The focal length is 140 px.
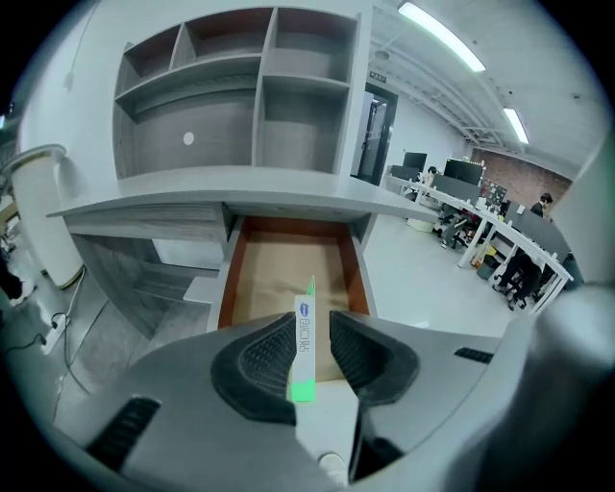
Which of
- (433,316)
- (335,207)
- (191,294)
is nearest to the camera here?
(335,207)

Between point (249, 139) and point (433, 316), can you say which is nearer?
point (249, 139)

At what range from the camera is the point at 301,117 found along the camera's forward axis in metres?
0.416

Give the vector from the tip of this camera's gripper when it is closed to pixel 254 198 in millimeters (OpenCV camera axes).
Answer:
(-61, -98, 24)

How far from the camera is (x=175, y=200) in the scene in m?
0.118

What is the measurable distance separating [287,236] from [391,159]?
3650mm

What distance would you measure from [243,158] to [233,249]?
443 mm

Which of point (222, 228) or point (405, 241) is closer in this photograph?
point (222, 228)

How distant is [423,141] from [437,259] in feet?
10.014

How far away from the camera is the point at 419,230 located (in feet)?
7.150

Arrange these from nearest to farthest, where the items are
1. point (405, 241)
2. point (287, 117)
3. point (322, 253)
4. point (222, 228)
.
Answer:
point (222, 228) < point (322, 253) < point (287, 117) < point (405, 241)

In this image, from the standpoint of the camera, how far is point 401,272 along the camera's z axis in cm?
119.3

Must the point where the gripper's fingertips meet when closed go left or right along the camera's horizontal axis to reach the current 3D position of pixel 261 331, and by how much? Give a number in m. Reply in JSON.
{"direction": "left", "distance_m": 0.033}

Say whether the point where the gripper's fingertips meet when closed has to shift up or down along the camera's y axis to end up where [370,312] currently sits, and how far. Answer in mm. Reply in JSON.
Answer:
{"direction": "down", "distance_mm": 34}

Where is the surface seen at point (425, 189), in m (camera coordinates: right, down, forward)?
(1.893, -0.878, 1.897)

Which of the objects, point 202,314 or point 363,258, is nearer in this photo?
point 363,258

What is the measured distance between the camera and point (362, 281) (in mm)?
191

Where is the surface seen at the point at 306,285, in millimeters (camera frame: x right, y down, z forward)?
(-3, 69, 234)

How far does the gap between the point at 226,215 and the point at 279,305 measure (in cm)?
15.6

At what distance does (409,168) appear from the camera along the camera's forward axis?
2.190 meters

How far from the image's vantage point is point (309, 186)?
177mm

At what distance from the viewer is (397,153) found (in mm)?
2671

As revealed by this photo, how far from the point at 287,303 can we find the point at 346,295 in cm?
9.6

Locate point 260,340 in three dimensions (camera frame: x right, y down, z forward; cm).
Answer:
(-2.4, 4.9, 6.3)

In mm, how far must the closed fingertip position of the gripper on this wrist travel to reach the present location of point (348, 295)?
132

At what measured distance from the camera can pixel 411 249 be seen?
1574 mm

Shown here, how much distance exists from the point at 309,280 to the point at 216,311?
0.148 meters
